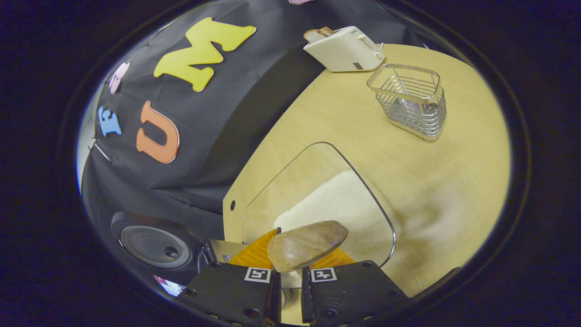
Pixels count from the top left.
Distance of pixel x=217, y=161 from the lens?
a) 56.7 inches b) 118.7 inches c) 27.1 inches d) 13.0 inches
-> c)
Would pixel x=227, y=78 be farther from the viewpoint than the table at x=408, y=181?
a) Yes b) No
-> a)
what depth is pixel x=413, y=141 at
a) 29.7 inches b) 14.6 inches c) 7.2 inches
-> c)
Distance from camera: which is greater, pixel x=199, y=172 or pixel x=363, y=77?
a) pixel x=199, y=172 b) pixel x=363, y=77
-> a)
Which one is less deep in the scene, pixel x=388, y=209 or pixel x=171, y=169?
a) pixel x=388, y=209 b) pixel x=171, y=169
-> a)
